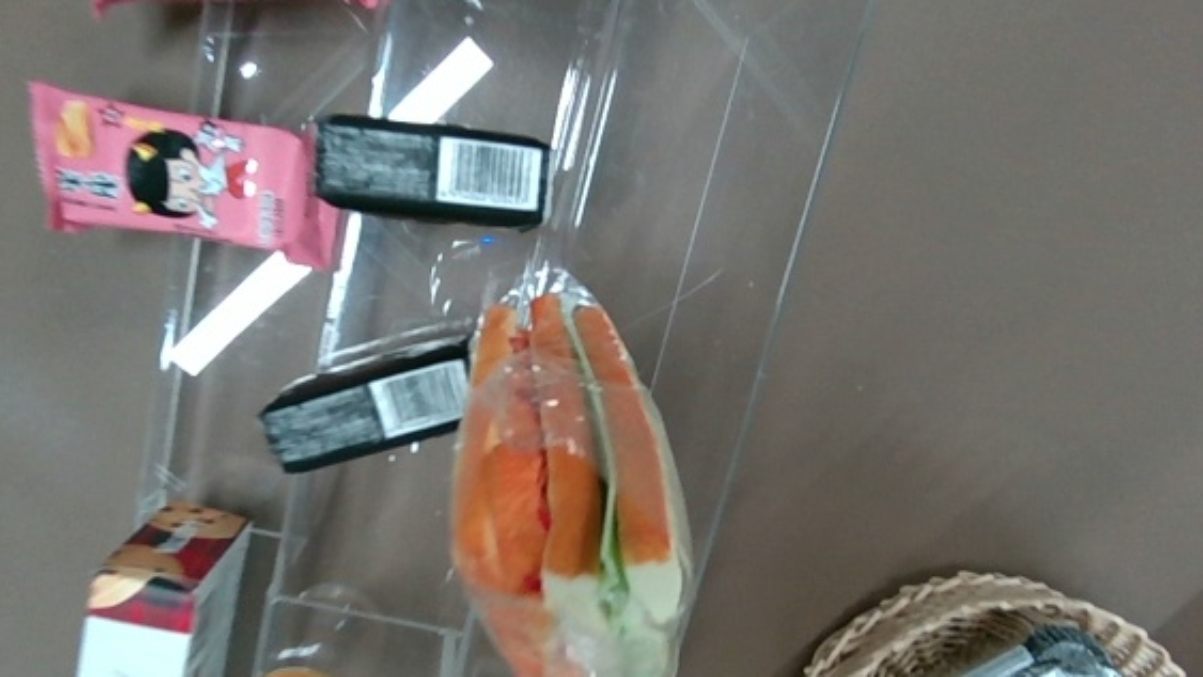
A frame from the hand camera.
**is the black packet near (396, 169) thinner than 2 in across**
yes

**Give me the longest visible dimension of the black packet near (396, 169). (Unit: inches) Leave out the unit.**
2.9

